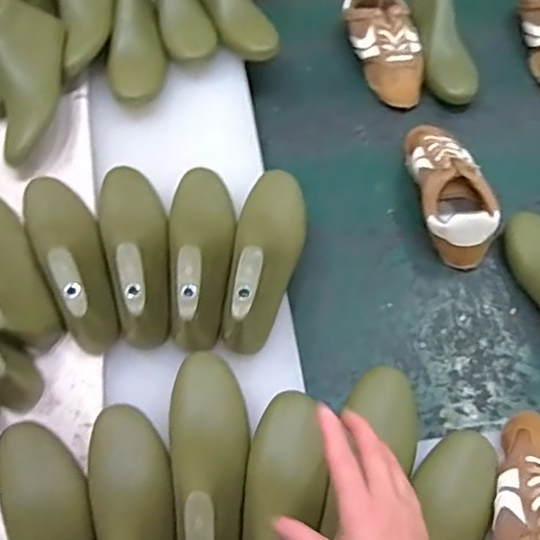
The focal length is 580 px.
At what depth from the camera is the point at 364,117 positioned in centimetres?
94.6

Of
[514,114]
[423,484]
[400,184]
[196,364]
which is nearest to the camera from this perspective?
[423,484]

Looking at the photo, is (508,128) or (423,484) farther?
(508,128)

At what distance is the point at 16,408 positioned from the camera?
0.612m

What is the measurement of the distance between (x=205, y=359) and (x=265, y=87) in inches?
20.18

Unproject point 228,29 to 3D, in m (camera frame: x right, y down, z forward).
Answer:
(-0.063, -0.350, 0.923)

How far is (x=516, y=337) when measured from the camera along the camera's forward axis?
736 mm

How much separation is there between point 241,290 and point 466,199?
367mm

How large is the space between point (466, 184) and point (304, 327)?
30.0cm

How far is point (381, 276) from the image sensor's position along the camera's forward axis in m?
0.772

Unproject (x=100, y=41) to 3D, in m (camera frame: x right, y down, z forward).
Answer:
(-0.249, -0.324, 0.891)

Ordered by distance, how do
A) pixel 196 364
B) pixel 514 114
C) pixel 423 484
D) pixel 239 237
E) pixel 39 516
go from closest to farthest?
pixel 39 516 → pixel 423 484 → pixel 196 364 → pixel 239 237 → pixel 514 114

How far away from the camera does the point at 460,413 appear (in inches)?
26.56

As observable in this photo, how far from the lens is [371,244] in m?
0.800

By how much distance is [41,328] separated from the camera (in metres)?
0.631

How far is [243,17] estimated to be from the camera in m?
0.921

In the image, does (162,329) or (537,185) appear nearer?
(162,329)

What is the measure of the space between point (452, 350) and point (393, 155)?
32.6 centimetres

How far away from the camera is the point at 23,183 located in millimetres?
777

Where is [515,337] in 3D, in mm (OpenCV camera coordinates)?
(311, 91, 736)

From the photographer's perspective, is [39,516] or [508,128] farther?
[508,128]

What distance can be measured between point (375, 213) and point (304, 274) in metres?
0.159

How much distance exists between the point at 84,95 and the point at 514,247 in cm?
63.3
